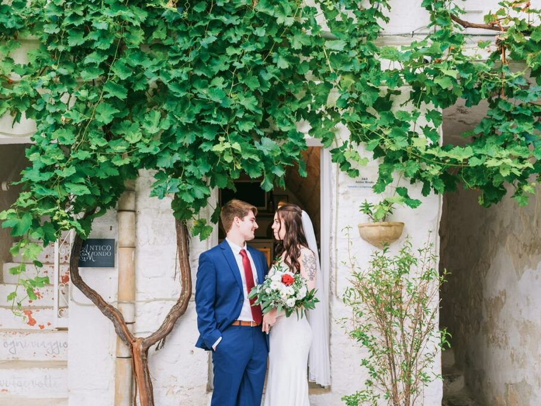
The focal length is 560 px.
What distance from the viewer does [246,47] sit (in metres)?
4.16

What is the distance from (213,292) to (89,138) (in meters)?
1.50

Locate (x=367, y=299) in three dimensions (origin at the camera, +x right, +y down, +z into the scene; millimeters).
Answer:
(720, 718, 4173)

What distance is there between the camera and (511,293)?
5.47 meters

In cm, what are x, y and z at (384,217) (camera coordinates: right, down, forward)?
(90, 11, 440)

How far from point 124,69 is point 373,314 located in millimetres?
2592

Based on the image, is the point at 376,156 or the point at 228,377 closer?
the point at 228,377

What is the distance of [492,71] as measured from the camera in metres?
4.38

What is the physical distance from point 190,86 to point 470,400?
4363mm

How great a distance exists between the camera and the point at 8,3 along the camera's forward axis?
4.40 meters

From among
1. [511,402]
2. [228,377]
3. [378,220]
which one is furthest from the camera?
[511,402]

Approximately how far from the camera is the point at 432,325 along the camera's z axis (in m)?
4.37

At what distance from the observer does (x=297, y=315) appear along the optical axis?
3.92 m

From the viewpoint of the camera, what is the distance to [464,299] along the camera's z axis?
258 inches

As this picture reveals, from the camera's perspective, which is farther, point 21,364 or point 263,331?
point 21,364

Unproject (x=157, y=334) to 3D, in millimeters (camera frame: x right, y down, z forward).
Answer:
(-870, 1009, 4307)

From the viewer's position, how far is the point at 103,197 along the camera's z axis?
4238 millimetres

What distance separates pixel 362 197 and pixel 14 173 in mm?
4253

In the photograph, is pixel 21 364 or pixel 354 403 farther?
pixel 21 364

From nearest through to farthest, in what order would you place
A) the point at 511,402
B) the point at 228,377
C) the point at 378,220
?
1. the point at 228,377
2. the point at 378,220
3. the point at 511,402

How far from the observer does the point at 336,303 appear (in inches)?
175

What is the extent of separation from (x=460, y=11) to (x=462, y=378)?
4.02 meters

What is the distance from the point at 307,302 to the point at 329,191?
1182 mm
